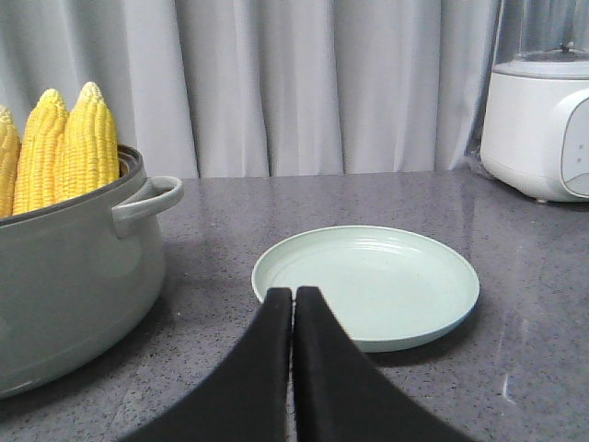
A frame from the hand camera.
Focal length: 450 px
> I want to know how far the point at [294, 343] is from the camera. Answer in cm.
9.9 centimetres
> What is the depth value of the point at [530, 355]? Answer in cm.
34.8 centimetres
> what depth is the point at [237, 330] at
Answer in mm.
389 millimetres
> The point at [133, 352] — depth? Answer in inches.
14.5 inches
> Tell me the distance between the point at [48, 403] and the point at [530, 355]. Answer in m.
0.350 metres
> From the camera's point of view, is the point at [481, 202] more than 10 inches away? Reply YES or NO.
YES
